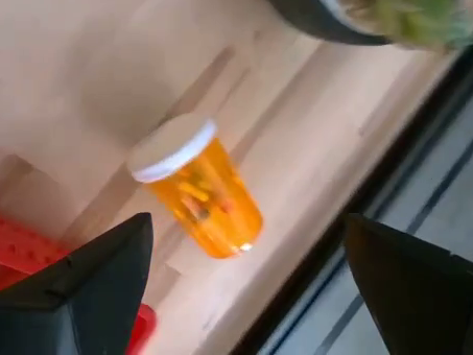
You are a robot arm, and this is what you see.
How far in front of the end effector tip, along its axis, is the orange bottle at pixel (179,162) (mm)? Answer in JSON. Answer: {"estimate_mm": 39}
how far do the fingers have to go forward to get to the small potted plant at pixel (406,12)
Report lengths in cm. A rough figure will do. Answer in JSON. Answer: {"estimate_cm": 4}
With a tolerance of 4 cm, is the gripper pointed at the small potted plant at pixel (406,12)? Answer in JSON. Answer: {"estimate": false}
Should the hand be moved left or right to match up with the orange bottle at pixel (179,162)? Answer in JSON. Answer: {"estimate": "left"}
